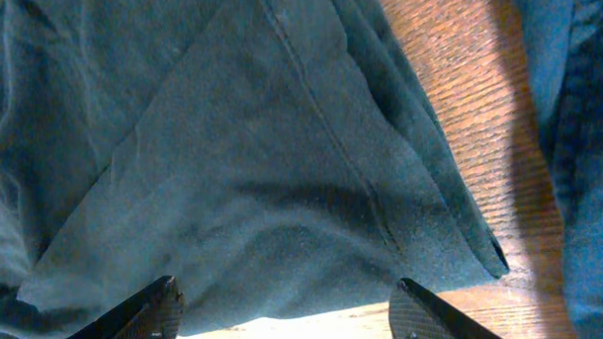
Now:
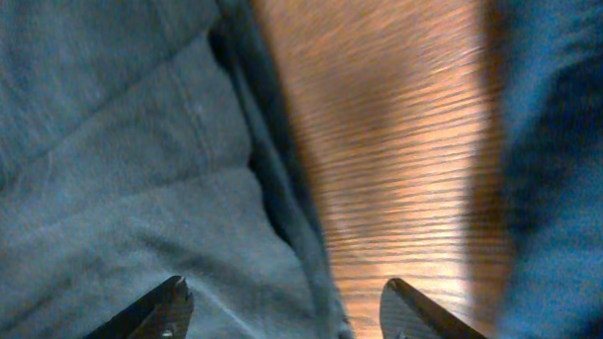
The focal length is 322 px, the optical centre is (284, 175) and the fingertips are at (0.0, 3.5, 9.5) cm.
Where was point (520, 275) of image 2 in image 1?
[573, 241]
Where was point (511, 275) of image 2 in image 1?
[564, 243]
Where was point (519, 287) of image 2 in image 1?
[575, 249]
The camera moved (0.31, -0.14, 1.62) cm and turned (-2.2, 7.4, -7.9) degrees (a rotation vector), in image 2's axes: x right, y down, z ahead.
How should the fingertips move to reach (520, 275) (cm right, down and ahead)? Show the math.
In image 1: (573, 241)
Lens distortion: small
Corrected for the turn = (573, 241) rotated by (2.2, -7.4, 7.9) degrees = (494, 255)
Shift in x = 494 − 520 = -26 px
Pixels from centre = 494 − 284 = 210 px
Depth = (focal length × move right − pixels from centre × move ahead) / shift = (322 × 0.31 − 210 × 1.62) / (-26) = (99.82 − 340.2) / (-26) = -240.38 / (-26) = 9.2 cm
Right of the camera = (x − centre x) × depth / focal length = (520 − 284) × 9.2 / 322 = 6.7 cm
Down from the camera = (y − centre y) × depth / focal length = (275 − 175) × 9.2 / 322 = 2.9 cm
Offset = (right, down, depth) − fingertips = (6.7, 2.9, 9.2) − (0.0, 3.5, 9.5) = (6.7, -0.6, -0.3) cm
Would the fingertips close on that exact spot? no
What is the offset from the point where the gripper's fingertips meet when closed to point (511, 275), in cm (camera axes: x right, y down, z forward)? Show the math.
In image 1: (564, 243)
Lens distortion: small
Corrected for the turn = (564, 243) rotated by (2.2, -7.4, 7.9) degrees = (487, 256)
Shift in x = 487 − 511 = -24 px
Pixels from centre = 487 − 284 = 203 px
Depth = (focal length × move right − pixels from centre × move ahead) / shift = (322 × 0.31 − 203 × 1.62) / (-24) = (99.82 − 328.86) / (-24) = -229.04 / (-24) = 9.5 cm
Right of the camera = (x − centre x) × depth / focal length = (511 − 284) × 9.5 / 322 = 6.7 cm
Down from the camera = (y − centre y) × depth / focal length = (275 − 175) × 9.5 / 322 = 3.0 cm
Offset = (right, down, depth) − fingertips = (6.7, 3.0, 9.5) − (0.0, 3.5, 9.5) = (6.7, -0.5, 0.0) cm
Would the fingertips close on that exact spot? no
